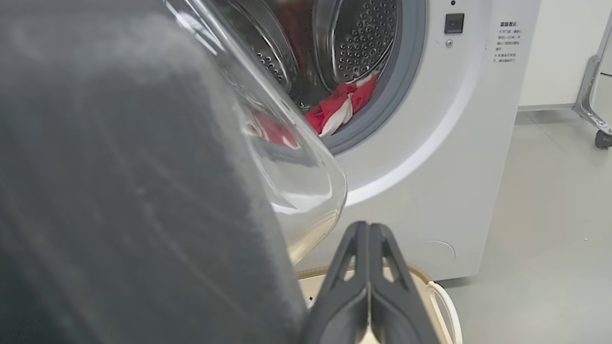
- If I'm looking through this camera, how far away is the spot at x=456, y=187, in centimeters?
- Roughly 46.5 cm.
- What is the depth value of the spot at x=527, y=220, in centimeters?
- Roughly 70.3 cm.
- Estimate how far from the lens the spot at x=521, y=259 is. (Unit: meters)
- Roughly 0.623 m.
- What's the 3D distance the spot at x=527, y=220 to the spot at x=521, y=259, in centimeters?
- Roughly 12.0 cm.
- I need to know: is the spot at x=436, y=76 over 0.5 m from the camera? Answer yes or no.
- No.
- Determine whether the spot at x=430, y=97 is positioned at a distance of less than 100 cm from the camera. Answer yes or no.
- Yes.
